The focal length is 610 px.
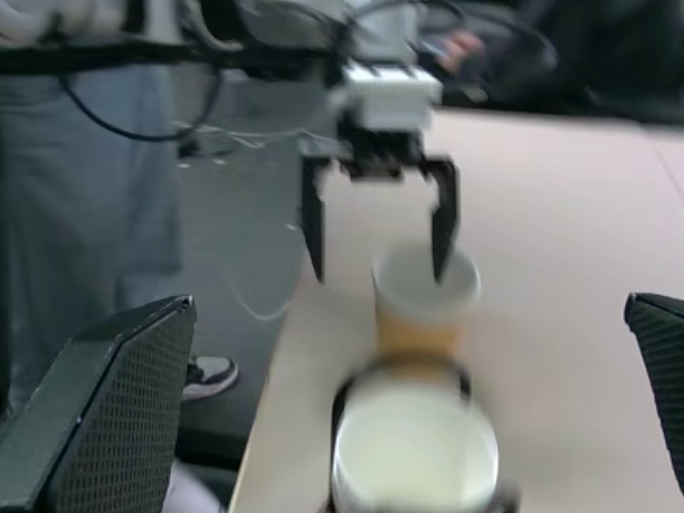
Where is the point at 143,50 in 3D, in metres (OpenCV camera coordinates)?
(-0.157, -0.163, 0.481)

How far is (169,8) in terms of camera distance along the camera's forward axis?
46.0cm

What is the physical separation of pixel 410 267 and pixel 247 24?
0.681ft

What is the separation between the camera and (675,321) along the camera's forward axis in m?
0.089

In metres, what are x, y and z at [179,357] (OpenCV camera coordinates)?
(-0.025, 0.016, 0.095)

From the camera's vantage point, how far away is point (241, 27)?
437 millimetres

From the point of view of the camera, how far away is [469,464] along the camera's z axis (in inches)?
9.89

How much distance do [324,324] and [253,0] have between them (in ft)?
0.794

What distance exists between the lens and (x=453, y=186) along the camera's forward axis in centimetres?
39.1

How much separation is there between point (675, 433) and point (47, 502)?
3.31 inches

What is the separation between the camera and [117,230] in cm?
86.8

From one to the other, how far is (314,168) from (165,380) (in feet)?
1.017

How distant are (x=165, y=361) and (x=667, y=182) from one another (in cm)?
72.0

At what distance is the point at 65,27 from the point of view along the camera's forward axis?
1.330 ft

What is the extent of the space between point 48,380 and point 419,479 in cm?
20.0

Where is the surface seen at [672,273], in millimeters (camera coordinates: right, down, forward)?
(300, 15, 549)

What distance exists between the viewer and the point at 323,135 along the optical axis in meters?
0.391

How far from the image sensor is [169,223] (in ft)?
3.278
